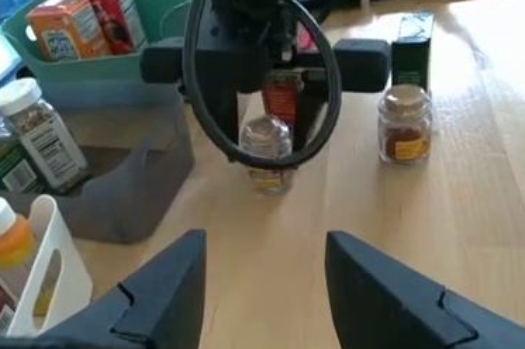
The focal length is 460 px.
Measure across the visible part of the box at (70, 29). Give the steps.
True span ≈ 7.8 cm
Endpoints: (38, 43), (95, 19)
Apparent span = √((95 - 38)² + (43 - 19)²) = 62 px
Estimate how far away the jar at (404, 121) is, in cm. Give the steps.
True span ≈ 6.4 cm
Endpoints: (404, 85), (404, 163)
Apparent span = 163 - 85 = 78 px
Depth = focal length · true span / apparent span = 460 · 6.4 / 78 = 37.7 cm
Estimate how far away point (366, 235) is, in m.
0.335
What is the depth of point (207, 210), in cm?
39.6
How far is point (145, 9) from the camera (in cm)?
63.9
